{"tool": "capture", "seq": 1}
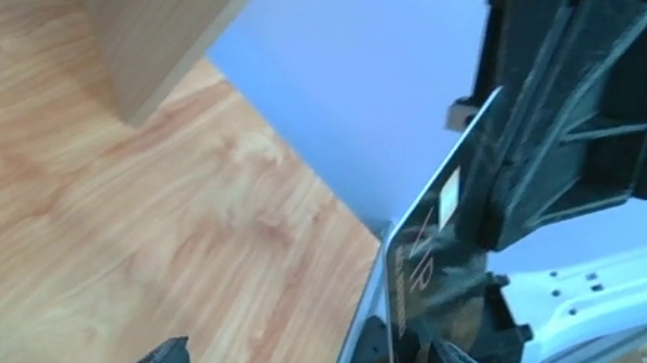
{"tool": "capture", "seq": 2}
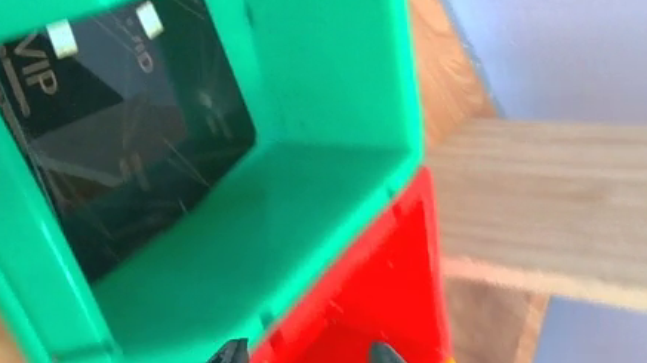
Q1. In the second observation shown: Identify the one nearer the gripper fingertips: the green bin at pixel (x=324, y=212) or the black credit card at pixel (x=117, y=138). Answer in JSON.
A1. {"answer": "green bin"}

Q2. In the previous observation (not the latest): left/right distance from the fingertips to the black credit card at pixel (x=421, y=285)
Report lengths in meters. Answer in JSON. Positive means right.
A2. {"right_m": 0.029}

